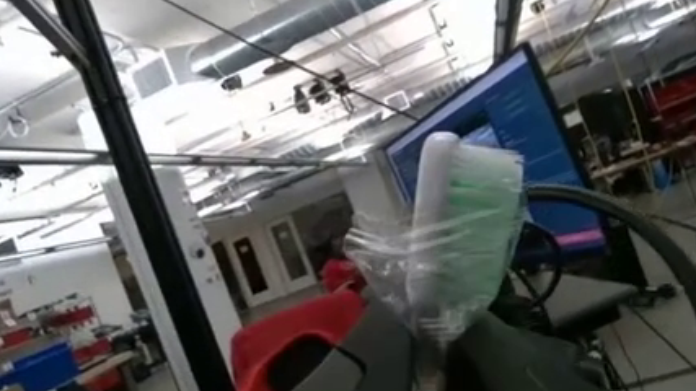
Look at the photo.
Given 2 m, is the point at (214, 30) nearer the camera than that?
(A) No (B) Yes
A
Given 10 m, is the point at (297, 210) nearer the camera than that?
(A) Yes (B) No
A
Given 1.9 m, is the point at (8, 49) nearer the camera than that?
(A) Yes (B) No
B
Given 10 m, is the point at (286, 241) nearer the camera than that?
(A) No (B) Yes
B
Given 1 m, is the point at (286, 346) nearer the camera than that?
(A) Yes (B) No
B
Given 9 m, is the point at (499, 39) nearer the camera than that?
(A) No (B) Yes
B
